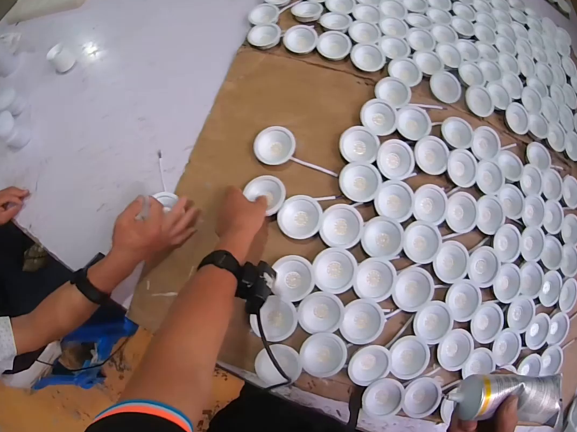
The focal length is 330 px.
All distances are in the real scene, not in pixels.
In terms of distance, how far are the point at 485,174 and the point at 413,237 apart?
21.8 centimetres

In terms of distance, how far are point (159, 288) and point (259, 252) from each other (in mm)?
185

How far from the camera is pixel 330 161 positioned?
0.597m

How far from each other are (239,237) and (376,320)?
0.855 ft

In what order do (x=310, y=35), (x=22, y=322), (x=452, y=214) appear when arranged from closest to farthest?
(x=22, y=322) → (x=452, y=214) → (x=310, y=35)

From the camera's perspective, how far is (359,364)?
0.494 metres

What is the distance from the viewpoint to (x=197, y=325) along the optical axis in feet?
0.973

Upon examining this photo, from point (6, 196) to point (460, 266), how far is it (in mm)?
920

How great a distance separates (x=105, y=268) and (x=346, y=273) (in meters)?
0.380

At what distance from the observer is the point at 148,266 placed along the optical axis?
0.547 meters

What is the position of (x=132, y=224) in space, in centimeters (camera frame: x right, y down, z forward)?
(-23.4, 1.4, 46.0)

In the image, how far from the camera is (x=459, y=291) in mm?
523

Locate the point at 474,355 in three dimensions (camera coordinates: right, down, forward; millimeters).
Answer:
(341, 246, 485)

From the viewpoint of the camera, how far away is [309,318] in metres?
0.514

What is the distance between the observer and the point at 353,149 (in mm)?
582

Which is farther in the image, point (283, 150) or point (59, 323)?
point (283, 150)

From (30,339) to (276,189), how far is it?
0.487 meters

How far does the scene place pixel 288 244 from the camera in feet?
1.820

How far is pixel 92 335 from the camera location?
868 mm

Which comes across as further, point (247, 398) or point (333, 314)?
point (247, 398)

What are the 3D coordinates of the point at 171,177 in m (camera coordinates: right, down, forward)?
(-0.216, -0.071, 0.586)

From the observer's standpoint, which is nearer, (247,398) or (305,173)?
(305,173)

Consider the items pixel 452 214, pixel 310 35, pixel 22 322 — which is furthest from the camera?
pixel 310 35
